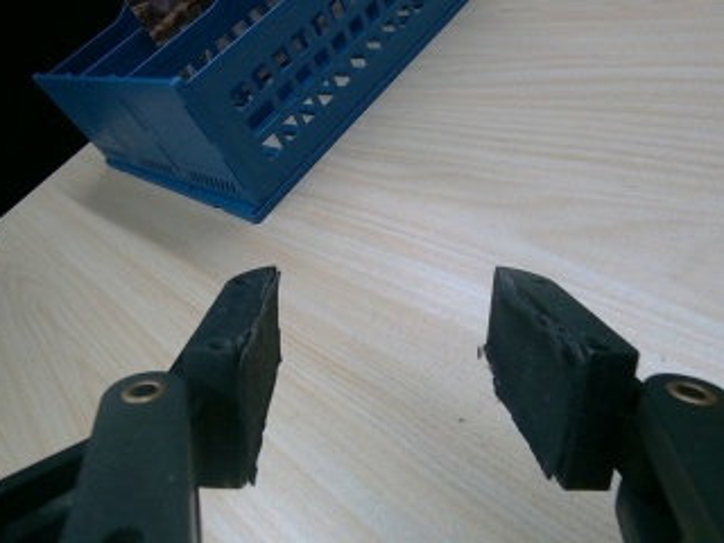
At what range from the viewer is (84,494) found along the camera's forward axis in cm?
5.0

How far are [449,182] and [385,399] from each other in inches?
4.82

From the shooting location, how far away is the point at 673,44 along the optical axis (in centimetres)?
26.1

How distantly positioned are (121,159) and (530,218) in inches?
14.24

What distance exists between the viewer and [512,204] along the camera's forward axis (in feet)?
0.76

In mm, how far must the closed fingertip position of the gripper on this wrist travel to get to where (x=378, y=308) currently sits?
109

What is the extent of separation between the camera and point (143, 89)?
26.4 cm

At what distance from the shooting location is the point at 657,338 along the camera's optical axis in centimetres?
16.8

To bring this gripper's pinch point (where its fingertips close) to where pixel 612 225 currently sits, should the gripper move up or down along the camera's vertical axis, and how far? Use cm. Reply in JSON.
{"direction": "up", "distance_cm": 2.5}

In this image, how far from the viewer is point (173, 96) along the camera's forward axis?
249mm

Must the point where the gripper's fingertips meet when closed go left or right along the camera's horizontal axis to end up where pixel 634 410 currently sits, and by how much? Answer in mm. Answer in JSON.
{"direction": "right", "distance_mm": 34}

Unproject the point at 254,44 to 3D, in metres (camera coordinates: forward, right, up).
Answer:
(0.264, -0.058, 0.124)

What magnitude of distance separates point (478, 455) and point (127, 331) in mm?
209

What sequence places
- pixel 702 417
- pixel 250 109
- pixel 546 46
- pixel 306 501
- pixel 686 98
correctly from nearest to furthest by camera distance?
pixel 702 417 → pixel 306 501 → pixel 686 98 → pixel 250 109 → pixel 546 46

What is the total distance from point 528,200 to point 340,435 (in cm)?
13.4

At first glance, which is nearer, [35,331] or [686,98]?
[686,98]

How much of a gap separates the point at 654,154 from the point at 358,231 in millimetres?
139

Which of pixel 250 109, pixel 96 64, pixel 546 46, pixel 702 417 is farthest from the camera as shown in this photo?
pixel 96 64

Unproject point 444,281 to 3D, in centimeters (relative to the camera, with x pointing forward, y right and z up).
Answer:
(21.7, 3.6, -0.4)

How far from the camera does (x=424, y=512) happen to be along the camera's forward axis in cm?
16.0

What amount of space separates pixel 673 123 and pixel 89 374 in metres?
0.32

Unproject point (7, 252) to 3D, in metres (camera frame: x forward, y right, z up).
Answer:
(0.412, -0.308, 0.017)

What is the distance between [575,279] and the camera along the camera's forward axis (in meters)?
0.20

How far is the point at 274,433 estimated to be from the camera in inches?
7.83

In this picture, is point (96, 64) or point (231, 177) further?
point (96, 64)

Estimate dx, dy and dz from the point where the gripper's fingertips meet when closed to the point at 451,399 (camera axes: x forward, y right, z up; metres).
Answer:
(0.069, 0.029, -0.040)

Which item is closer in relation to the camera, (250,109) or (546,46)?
(250,109)
